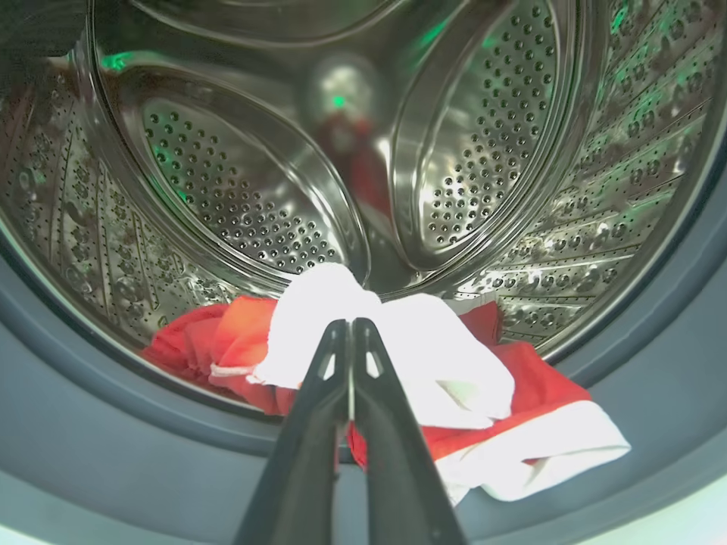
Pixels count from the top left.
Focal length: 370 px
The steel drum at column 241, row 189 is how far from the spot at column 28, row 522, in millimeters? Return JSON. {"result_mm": 322}
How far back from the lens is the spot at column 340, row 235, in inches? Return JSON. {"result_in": 16.3}
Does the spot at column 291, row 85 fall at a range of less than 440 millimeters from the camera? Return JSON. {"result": true}
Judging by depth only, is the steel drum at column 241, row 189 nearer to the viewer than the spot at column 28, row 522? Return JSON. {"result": false}
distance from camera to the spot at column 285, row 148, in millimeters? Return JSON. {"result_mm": 374}
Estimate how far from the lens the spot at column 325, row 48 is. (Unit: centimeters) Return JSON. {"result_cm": 31.5}
